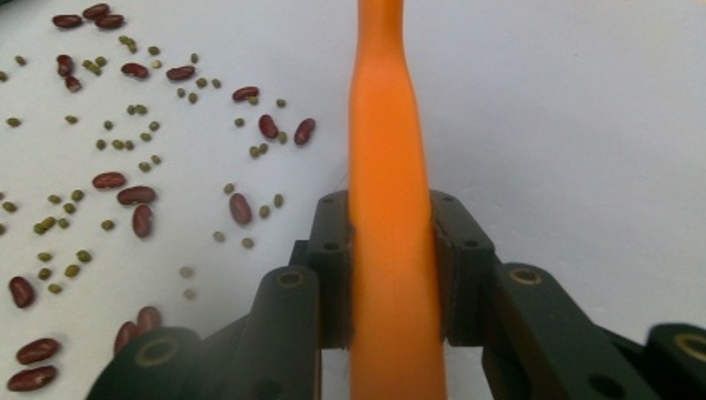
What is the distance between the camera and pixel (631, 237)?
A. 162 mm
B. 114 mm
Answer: A. 162 mm
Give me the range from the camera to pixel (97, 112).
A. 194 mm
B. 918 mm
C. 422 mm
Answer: A. 194 mm
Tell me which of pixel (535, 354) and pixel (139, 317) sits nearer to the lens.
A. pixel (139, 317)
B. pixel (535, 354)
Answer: B. pixel (535, 354)
